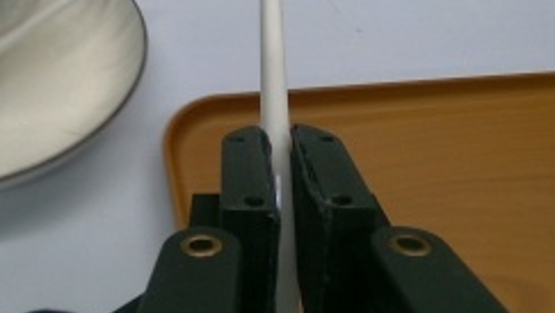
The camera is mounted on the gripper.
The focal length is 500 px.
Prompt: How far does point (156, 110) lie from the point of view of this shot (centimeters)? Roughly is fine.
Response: 25cm.

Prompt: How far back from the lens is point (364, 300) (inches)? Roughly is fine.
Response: 3in.

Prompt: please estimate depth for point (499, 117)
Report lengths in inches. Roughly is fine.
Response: 12in.

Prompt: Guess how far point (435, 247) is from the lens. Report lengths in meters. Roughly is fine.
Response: 0.07m.

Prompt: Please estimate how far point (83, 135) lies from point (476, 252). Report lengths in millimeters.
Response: 188mm.

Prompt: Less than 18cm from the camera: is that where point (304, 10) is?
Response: No.

